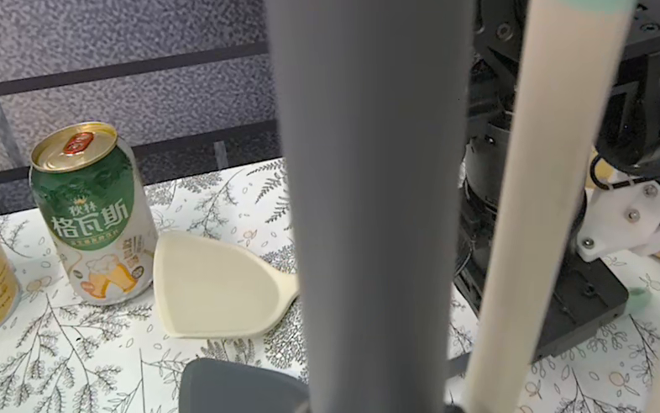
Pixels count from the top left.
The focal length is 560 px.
The point at (63, 37) is at a depth of 50 centimeters.
From the viewpoint, the point at (153, 35) is farther than the point at (82, 244) by approximately 12 centimeters.
The distance between the lens and the point at (312, 383) is 8 centimeters.
The point at (3, 65) appears at a camera distance of 50 centimeters.
The depth gap between the point at (174, 344) and the farther point at (238, 10) is 11 centimeters.
A string stretched from the point at (174, 344) to the point at (63, 37) would measure 27 centimeters.
